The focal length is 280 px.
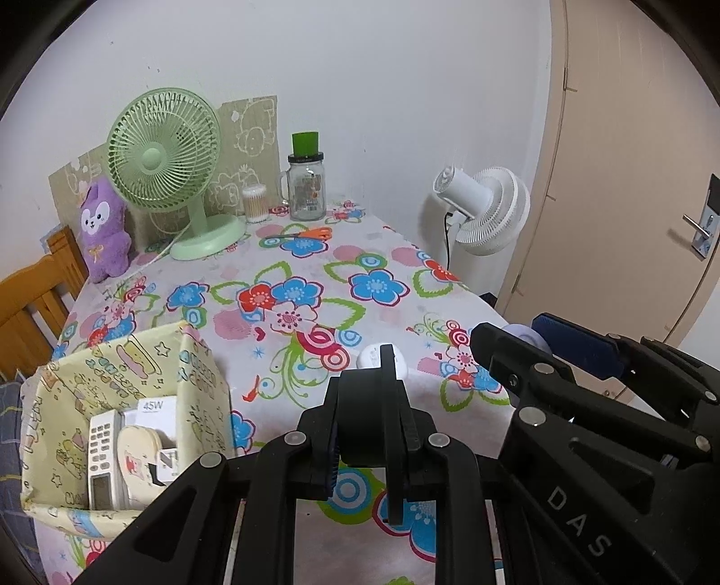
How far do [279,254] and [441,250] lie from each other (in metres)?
0.725

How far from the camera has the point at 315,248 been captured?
0.459m

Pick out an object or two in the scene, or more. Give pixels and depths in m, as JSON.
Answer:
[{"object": "black disc", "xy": [367, 419], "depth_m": 0.088}, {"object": "table", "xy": [383, 252], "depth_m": 0.456}]

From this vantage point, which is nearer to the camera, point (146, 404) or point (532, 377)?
point (532, 377)

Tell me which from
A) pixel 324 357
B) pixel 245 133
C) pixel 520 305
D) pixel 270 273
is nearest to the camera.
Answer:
pixel 324 357

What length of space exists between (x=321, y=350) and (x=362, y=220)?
356mm

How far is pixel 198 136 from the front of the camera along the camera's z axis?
0.939ft

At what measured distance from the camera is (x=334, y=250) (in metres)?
0.456

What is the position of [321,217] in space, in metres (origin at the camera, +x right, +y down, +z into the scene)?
(-0.088, -0.206, 0.558)

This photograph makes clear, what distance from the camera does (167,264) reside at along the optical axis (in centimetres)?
43.4

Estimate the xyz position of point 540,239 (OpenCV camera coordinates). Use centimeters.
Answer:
(79.5, -33.6, 102.4)

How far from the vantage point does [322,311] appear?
1.124 ft

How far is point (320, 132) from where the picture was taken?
55.8 cm

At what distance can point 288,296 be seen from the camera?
363 millimetres

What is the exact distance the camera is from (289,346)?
29.8 centimetres

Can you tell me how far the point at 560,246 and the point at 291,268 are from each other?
1.103 m

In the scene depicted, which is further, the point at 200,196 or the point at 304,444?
the point at 200,196

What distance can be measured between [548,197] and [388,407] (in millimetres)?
1251
